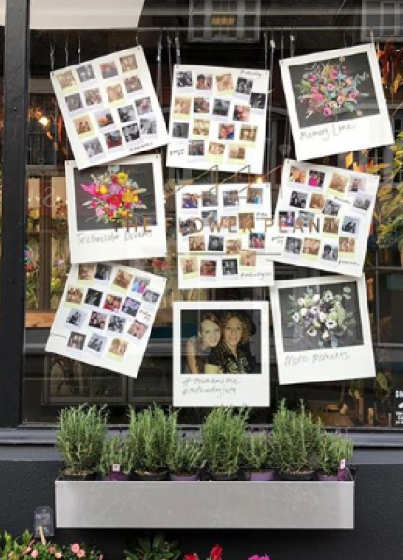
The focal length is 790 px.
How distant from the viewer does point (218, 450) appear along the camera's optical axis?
413 cm

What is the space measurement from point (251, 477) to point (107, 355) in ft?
4.12

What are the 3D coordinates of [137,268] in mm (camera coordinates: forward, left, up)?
(4934, 399, 70)

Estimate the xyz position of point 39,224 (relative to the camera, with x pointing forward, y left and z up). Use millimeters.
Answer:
(4833, 994, 339)

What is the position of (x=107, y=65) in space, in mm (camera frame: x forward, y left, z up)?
(4957, 587, 1342)

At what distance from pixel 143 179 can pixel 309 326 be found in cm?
138

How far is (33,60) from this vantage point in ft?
15.6

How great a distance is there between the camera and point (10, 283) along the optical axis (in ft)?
15.1

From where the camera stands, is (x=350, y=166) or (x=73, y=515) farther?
(x=350, y=166)

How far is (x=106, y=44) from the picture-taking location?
4.94 m

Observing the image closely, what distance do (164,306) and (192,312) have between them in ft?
0.59

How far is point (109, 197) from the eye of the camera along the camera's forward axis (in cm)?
493

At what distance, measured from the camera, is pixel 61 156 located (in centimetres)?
490

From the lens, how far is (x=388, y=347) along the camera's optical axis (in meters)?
4.69

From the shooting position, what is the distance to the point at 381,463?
436 centimetres

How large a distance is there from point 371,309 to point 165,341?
1.26 meters

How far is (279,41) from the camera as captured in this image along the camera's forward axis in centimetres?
490

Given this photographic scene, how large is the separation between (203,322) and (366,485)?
1360 mm

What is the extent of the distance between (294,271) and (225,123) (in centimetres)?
101

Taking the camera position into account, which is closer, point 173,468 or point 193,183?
point 173,468

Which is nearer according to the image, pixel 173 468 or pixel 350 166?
pixel 173 468
